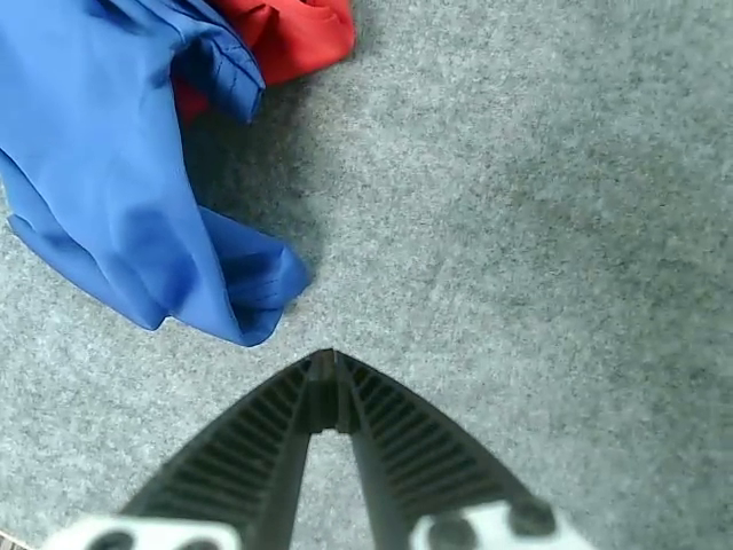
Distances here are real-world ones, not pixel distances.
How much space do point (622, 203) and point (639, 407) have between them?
0.329ft

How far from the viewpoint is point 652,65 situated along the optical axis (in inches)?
9.53

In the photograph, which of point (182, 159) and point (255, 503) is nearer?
point (255, 503)

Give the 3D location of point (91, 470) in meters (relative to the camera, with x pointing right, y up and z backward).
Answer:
(-0.149, -0.106, -0.283)

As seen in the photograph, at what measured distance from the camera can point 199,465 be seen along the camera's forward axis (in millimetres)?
91

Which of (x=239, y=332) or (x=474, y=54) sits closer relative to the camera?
(x=239, y=332)

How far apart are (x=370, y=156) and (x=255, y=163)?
2.29 inches

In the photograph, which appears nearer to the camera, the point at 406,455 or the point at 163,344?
the point at 406,455

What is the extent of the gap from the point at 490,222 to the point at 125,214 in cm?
16.3

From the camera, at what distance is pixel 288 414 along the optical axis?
0.352 feet

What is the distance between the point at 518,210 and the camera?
0.251 meters

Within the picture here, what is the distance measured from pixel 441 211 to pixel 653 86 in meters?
0.113

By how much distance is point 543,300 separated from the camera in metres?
0.254

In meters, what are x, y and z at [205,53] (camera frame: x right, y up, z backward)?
(-0.060, 0.084, -0.196)

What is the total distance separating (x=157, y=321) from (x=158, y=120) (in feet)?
0.340

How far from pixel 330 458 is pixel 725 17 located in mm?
286

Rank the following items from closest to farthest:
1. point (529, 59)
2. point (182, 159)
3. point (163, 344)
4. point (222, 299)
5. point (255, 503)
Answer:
point (255, 503)
point (182, 159)
point (222, 299)
point (529, 59)
point (163, 344)

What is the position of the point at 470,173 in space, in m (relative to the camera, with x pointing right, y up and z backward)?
(0.051, 0.050, -0.251)

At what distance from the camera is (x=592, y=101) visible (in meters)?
0.245

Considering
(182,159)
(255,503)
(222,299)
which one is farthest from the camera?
(222,299)

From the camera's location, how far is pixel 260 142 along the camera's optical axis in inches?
10.27

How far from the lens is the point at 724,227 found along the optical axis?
0.802ft

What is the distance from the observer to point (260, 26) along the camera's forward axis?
0.222m
